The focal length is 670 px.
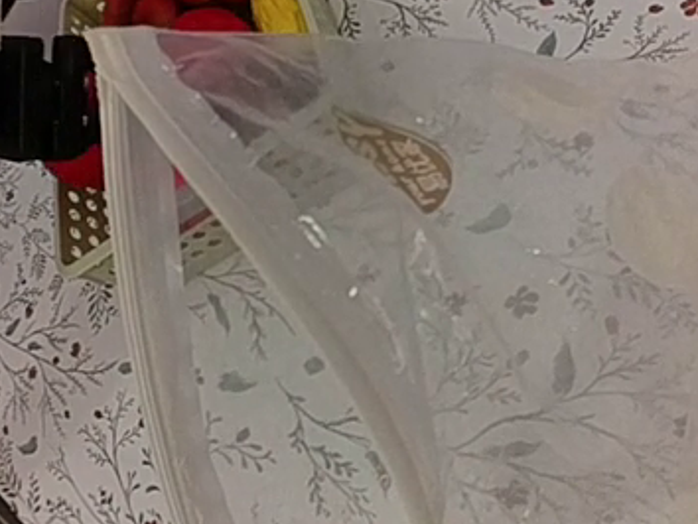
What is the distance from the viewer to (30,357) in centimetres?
51.0

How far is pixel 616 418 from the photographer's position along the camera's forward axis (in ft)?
0.926

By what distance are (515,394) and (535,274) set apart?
0.194 feet

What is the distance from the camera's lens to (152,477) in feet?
1.345

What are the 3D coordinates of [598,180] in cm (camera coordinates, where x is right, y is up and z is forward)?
(12.6, 4.1, 32.2)

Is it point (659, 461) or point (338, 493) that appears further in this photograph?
point (338, 493)

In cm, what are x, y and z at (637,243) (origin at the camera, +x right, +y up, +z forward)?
(13.9, 0.8, 30.3)

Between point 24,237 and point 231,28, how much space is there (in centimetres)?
28.2

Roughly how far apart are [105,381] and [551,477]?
316mm

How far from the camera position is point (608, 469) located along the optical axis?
277 mm

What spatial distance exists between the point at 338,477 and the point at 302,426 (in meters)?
0.037

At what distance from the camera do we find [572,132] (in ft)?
1.106

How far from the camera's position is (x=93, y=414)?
453 mm

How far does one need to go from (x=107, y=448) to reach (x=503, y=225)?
30.7cm

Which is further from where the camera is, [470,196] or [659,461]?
[470,196]

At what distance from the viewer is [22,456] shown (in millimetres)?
481

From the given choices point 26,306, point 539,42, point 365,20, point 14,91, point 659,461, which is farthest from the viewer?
point 26,306

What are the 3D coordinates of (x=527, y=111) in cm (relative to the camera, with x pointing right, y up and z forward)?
(9.8, 8.3, 35.6)

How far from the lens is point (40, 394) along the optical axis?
490 millimetres

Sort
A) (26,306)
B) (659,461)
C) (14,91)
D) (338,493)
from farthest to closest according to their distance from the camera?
1. (26,306)
2. (338,493)
3. (14,91)
4. (659,461)

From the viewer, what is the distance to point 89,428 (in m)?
0.451

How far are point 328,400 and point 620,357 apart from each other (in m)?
0.159

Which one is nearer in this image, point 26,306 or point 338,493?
point 338,493
